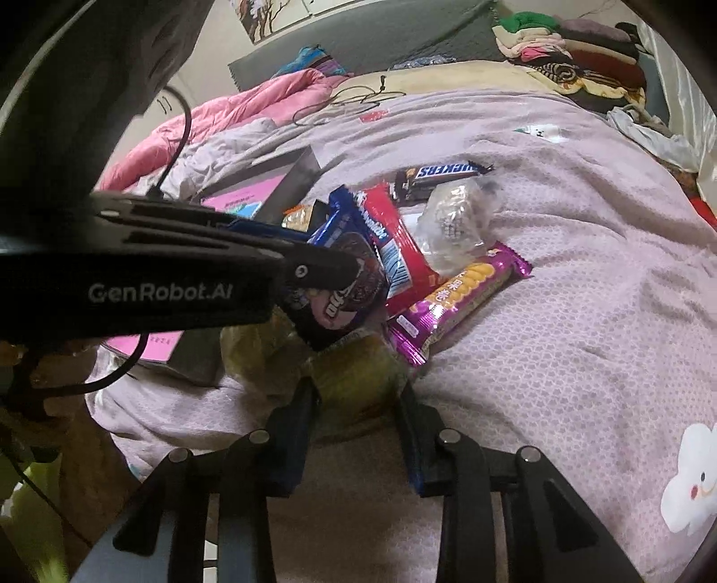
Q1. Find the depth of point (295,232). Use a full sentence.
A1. The depth at point (295,232) is 13.8cm.

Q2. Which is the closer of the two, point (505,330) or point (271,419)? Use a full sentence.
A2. Of point (271,419) and point (505,330), the one nearer the lens is point (271,419).

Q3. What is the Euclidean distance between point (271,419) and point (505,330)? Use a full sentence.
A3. The 3D distance between point (271,419) and point (505,330) comes to 11.2cm.

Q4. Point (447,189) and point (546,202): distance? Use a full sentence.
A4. The distance from point (447,189) to point (546,202) is 8.8cm.

